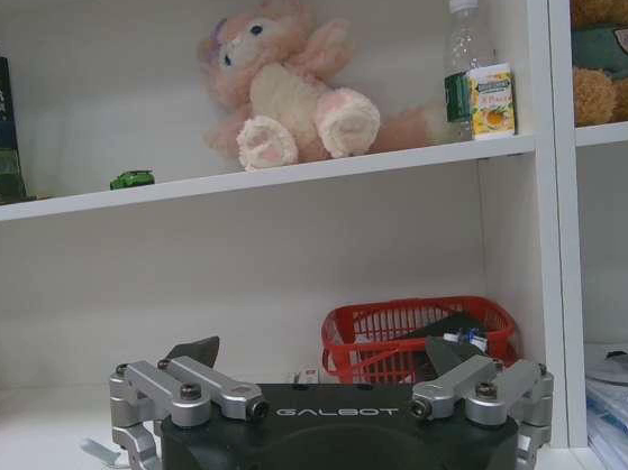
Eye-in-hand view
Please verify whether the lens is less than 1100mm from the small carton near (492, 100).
yes
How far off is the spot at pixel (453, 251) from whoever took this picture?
708mm
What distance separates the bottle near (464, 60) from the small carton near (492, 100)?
79mm
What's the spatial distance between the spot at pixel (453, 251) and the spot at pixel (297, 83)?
354mm
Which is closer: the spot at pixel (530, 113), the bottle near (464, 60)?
the spot at pixel (530, 113)
